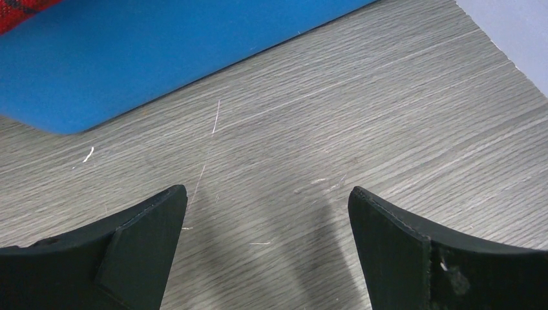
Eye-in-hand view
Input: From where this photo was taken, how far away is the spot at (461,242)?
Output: ~2.8 in.
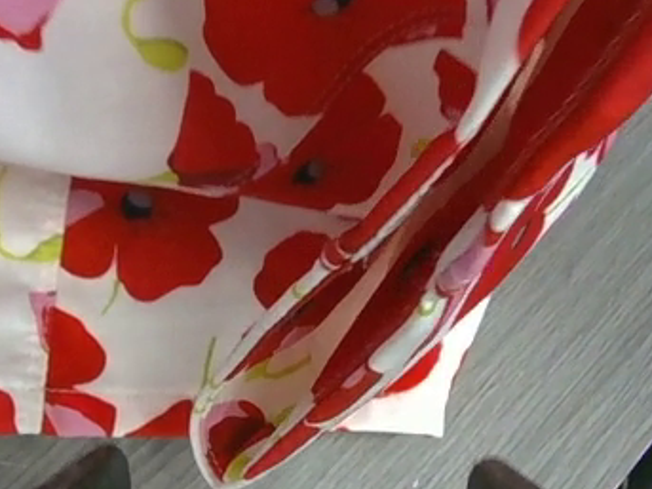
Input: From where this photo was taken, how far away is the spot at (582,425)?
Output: ~11.5 in.
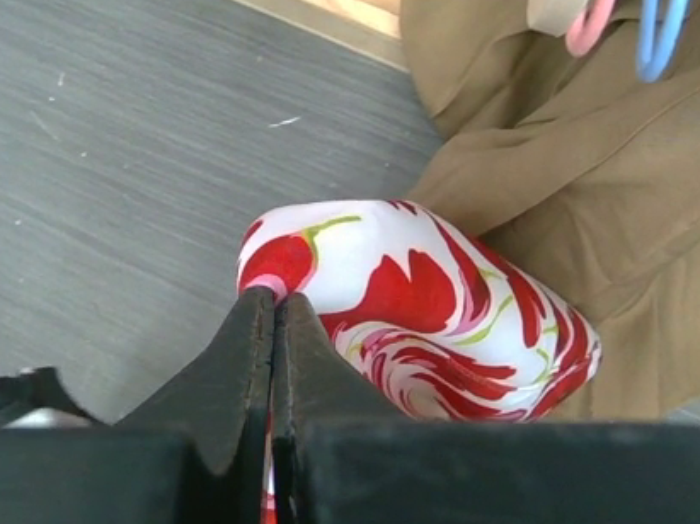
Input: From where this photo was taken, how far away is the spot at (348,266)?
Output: ~7.5 in.
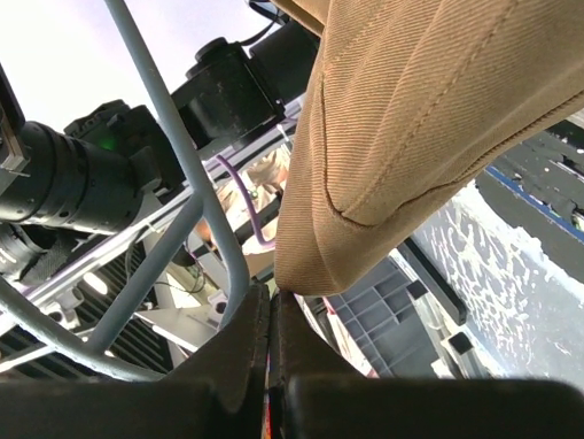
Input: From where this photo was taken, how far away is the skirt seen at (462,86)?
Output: ~3.9 in.
